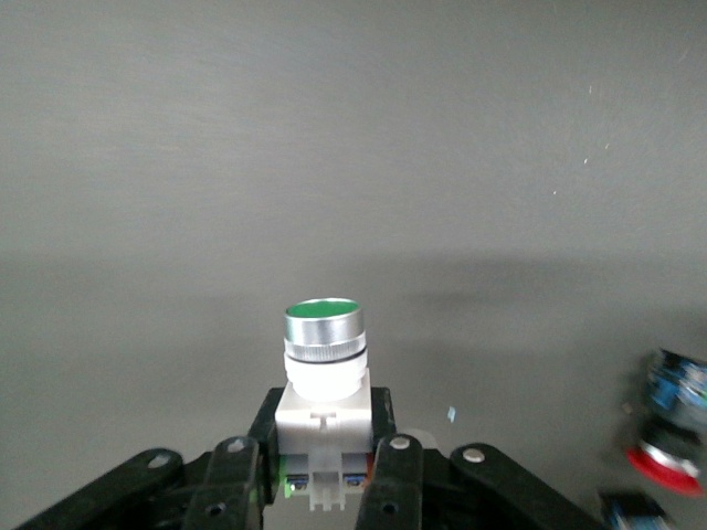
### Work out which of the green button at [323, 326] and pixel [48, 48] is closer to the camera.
the green button at [323, 326]

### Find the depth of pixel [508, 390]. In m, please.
0.273 m

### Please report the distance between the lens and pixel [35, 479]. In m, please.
0.282 m

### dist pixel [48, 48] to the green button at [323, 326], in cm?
23.0 cm

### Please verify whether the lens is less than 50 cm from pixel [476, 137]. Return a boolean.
true

